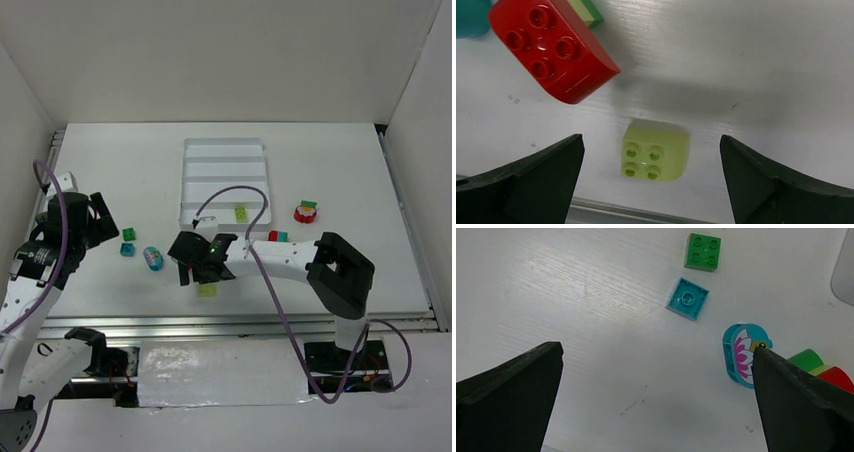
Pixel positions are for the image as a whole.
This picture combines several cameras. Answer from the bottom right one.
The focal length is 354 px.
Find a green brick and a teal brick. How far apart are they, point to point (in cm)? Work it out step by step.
Green brick: at (703, 250), depth: about 34.8 cm
Teal brick: at (688, 298), depth: about 34.8 cm
Gap in the image plane: about 4.9 cm
Depth gap = 34.8 - 34.8 = 0.0 cm
Straight-line distance = sqrt(gap in the image plane^2 + depth gap^2) = sqrt(4.9^2 + 0.0^2) = 4.9 cm
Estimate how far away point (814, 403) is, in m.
0.09
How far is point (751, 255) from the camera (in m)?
0.37
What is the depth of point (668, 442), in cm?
35.5
